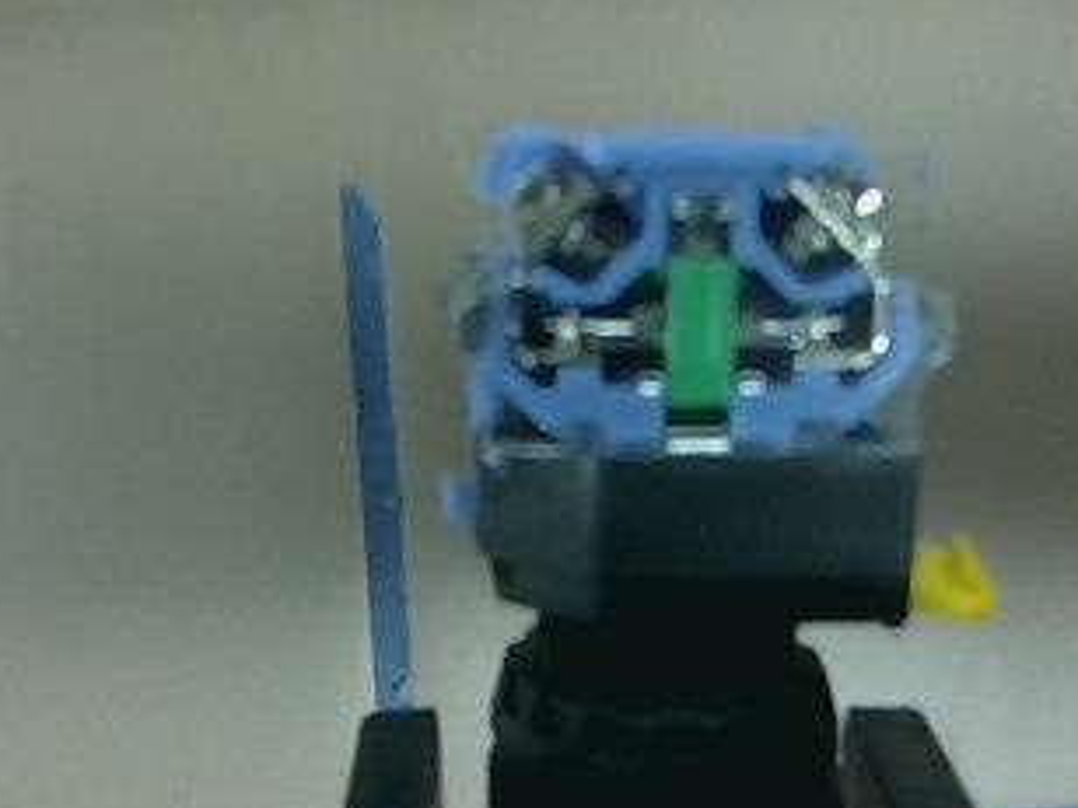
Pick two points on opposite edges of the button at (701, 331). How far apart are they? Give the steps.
True size ≈ 1.2 cm
Edge pixels: (701, 257), (701, 410)
Size in pixels = 410 − 257 = 153 px
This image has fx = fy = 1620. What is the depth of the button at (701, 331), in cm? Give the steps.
Distance = focal length × true size / size in pixels = 1620 × 1.2 / 153 = 12.7 cm
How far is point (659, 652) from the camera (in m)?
0.129
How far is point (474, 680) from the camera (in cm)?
44.4
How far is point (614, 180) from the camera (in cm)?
13.6
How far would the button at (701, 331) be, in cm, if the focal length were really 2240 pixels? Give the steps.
Distance = focal length × true size / size in pixels = 2240 × 1.2 / 153 = 17.6 cm
